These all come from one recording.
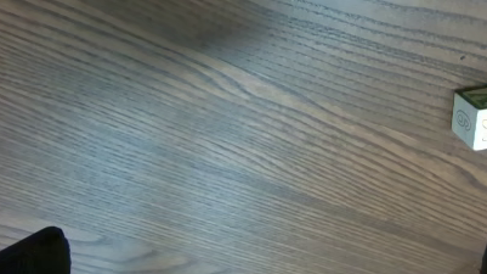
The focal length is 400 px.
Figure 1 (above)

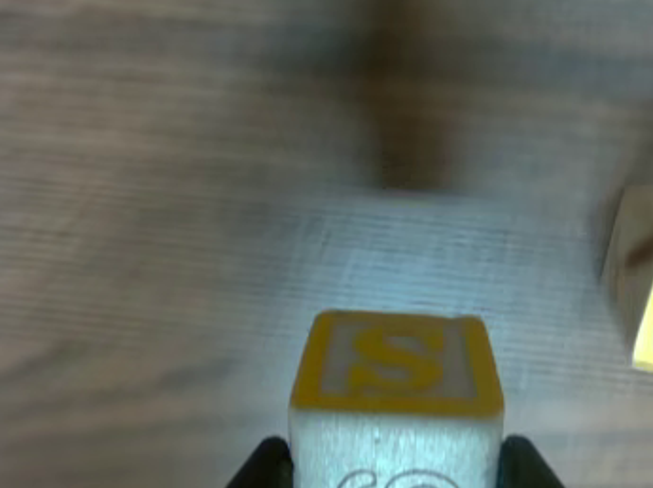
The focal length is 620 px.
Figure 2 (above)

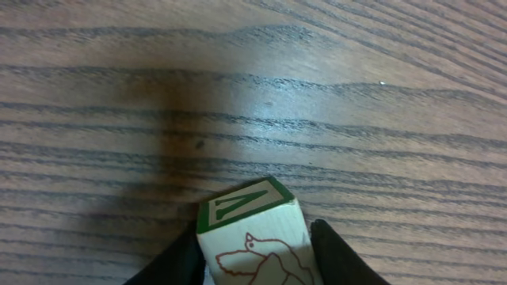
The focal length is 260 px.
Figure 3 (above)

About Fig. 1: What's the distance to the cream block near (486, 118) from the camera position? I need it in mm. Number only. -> 247
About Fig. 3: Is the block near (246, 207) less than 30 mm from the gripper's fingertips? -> Yes.
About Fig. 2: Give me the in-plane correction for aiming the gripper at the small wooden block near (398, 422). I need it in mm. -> 3 right / 15 up
